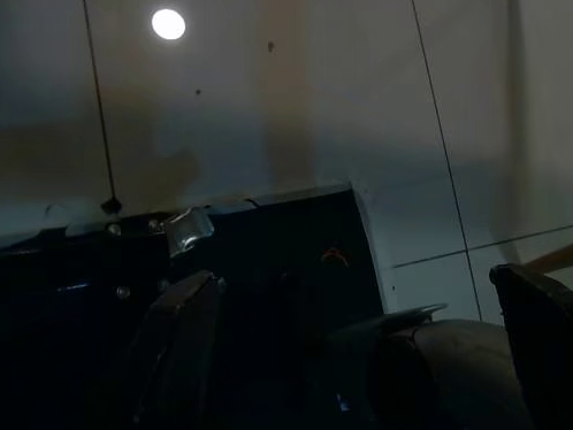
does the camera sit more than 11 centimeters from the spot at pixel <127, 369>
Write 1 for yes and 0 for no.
0
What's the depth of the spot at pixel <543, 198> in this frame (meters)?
Maybe 0.973 meters.
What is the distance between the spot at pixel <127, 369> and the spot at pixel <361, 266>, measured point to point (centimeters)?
About 72.0 centimeters.
